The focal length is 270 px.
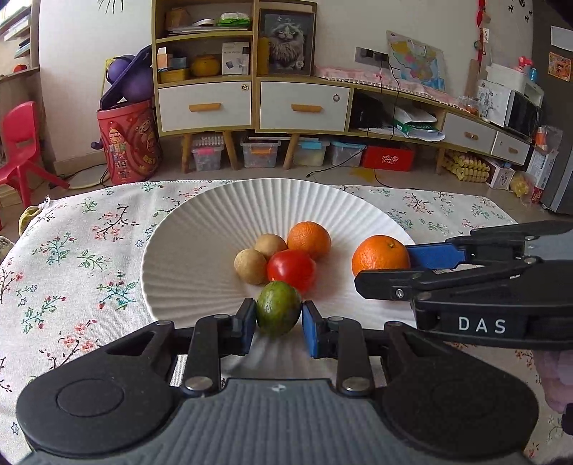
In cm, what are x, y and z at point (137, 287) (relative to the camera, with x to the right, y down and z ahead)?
(-11.3, 3.4, 19.1)

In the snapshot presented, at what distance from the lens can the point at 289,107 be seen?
3.037 feet

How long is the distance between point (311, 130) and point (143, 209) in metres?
0.891

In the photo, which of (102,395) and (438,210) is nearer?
(102,395)

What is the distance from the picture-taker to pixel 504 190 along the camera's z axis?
129.3 centimetres

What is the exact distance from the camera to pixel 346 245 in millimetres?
228

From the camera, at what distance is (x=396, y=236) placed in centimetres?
21.1

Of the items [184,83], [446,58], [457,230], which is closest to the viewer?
[457,230]

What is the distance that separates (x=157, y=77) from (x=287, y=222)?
2.962 feet

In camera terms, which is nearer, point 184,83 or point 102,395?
point 102,395

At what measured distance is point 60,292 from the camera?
0.174 m

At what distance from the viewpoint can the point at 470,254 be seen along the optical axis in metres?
0.140

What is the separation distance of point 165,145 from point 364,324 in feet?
3.900

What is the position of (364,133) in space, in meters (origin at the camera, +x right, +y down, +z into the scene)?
(0.367, -0.478, 1.037)

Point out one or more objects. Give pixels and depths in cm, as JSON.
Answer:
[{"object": "red tomato", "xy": [292, 269], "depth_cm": 18.2}, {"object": "green fruit", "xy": [278, 312], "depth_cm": 14.8}, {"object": "floral cloth", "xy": [72, 250], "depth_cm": 21.2}, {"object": "white ribbed plate", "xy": [222, 215], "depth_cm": 23.1}]

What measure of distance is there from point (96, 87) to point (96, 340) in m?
1.339

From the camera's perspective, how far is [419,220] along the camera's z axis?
311 mm

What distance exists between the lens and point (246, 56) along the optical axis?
856 millimetres
